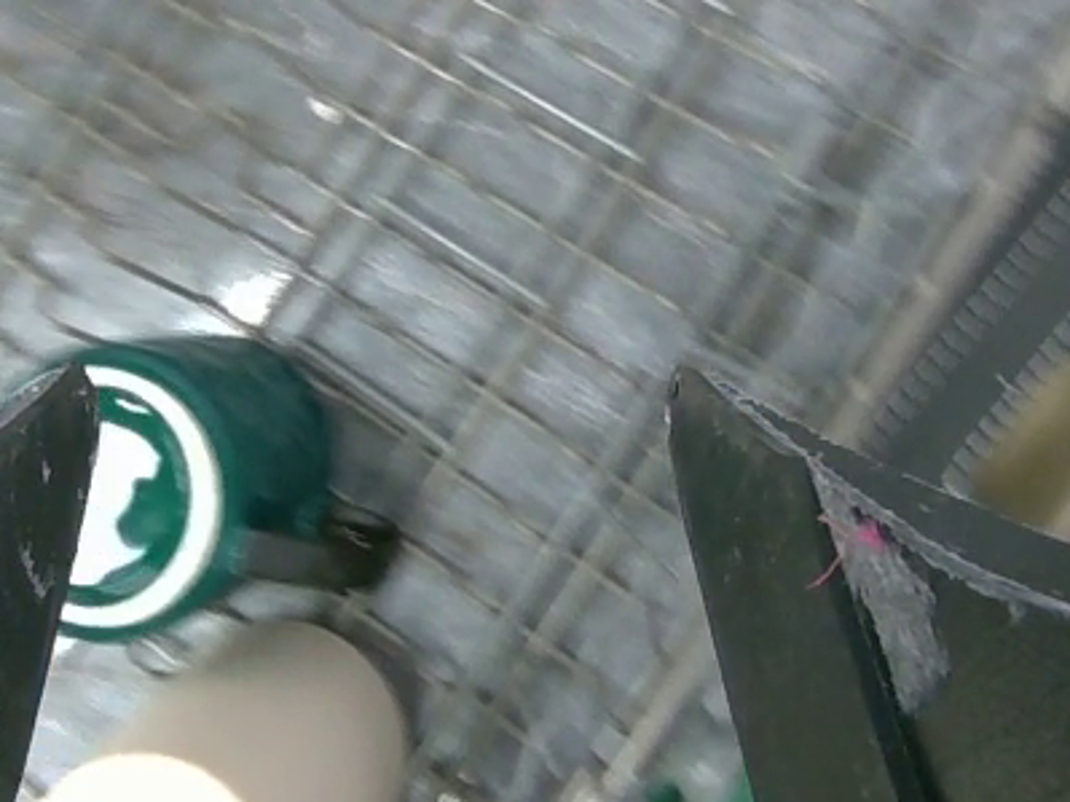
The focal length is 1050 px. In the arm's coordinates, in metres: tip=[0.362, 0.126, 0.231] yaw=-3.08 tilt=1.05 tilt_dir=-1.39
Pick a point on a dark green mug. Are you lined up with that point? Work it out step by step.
Dark green mug: pixel (213, 500)
Going straight down, the gripper lands at: (510, 421)
Error right in the image ≈ -0.070 m
Error up in the image ≈ -0.022 m
Image right, in the arm's axes = (cos(yaw), sin(yaw)) = (cos(-3.08), sin(-3.08)) = (-0.998, -0.062)
Image up, in the arm's axes = (-sin(yaw), cos(yaw)) = (0.062, -0.998)
Move = error right × image right + error up × image up = -0.070 × (-0.998, -0.062) + (-0.022) × (0.062, -0.998) = (0.068, 0.026) m
Goal = tip + move = (0.362, 0.126) + (0.068, 0.026) = (0.430, 0.152) m
Length of the move = √(0.068² + 0.026²) = 0.073 m
Lined up (within 0.02 m)? 0.073 ≥ 0.02, so no
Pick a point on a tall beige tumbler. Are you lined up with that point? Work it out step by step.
Tall beige tumbler: pixel (253, 781)
Going straight down, the gripper lands at: (510, 421)
Error right in the image ≈ -0.048 m
Error up in the image ≈ -0.081 m
Image right, in the arm's axes = (cos(yaw), sin(yaw)) = (cos(-3.08), sin(-3.08)) = (-0.998, -0.062)
Image up, in the arm's axes = (-sin(yaw), cos(yaw)) = (0.062, -0.998)
Move = error right × image right + error up × image up = -0.048 × (-0.998, -0.062) + (-0.081) × (0.062, -0.998) = (0.043, 0.084) m
Goal = tip + move = (0.362, 0.126) + (0.043, 0.084) = (0.405, 0.210) m
Length of the move = √(0.043² + 0.084²) = 0.094 m
Lined up (within 0.02 m)? 0.094 ≥ 0.02, so no
